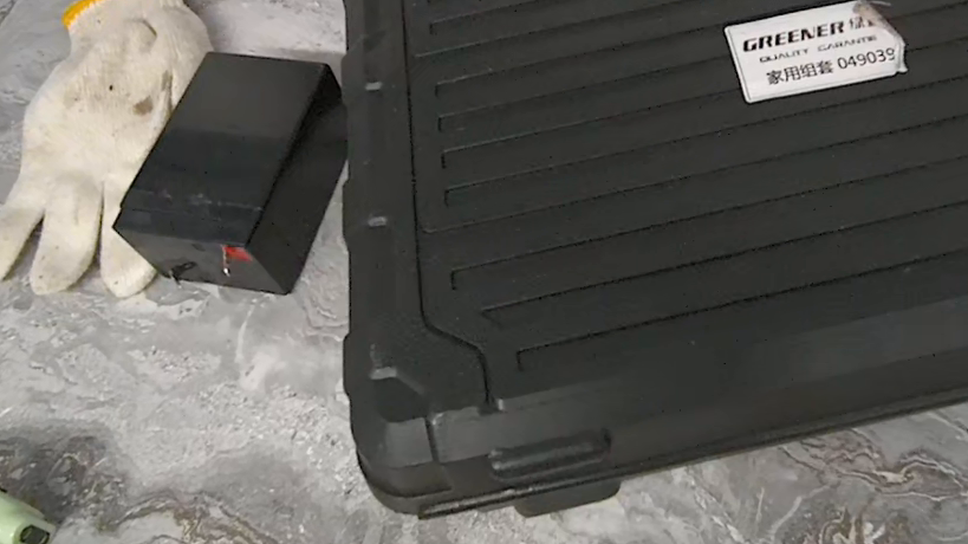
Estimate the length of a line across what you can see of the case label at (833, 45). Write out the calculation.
Real span ≈ 6.7 cm
Opposite edges: (735, 66), (898, 32)
Apparent span = √((898 − 735)² + (66 − 32)²) = 167 px
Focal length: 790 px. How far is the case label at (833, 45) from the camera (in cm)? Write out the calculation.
Distance = focal length × real span / apparent span = 790 × 6.7 / 167 = 31.7 cm
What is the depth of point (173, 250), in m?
0.360
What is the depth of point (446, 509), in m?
0.283
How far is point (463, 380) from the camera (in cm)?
26.6
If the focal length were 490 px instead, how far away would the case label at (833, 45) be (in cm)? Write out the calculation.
Distance = focal length × real span / apparent span = 490 × 6.7 / 167 = 19.7 cm
